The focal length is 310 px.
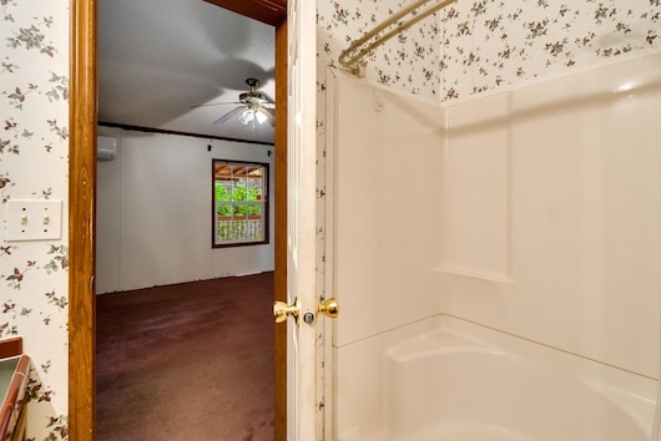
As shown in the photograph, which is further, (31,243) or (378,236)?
(378,236)

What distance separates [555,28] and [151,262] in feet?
17.0

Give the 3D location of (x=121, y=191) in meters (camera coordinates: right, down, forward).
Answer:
(-2.99, -0.43, 4.40)

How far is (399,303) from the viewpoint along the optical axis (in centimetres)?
159

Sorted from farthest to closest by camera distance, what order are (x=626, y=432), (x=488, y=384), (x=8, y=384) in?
(x=488, y=384), (x=626, y=432), (x=8, y=384)

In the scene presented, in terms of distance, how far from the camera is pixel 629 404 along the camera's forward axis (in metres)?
1.18

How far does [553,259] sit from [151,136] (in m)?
5.10

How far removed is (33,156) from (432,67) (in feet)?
5.92

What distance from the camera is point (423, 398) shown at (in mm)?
1504

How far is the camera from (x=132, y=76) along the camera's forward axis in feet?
9.36

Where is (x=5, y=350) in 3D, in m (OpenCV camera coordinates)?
(-0.86, 0.34, 0.84)

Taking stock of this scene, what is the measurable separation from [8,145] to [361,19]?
55.4 inches

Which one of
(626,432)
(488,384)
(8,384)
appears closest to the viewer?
(8,384)

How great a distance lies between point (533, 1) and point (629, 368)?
1.61m

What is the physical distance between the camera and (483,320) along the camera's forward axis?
1628 millimetres

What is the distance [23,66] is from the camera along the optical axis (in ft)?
2.70

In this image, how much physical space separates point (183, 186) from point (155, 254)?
1124mm

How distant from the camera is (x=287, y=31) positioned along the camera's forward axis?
1.28m

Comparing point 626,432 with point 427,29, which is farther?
point 427,29

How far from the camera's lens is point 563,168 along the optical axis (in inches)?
53.7

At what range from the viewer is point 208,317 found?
11.5ft

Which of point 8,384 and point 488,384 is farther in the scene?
point 488,384

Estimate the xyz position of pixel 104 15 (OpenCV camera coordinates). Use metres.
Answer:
(-1.46, -1.32, 1.93)
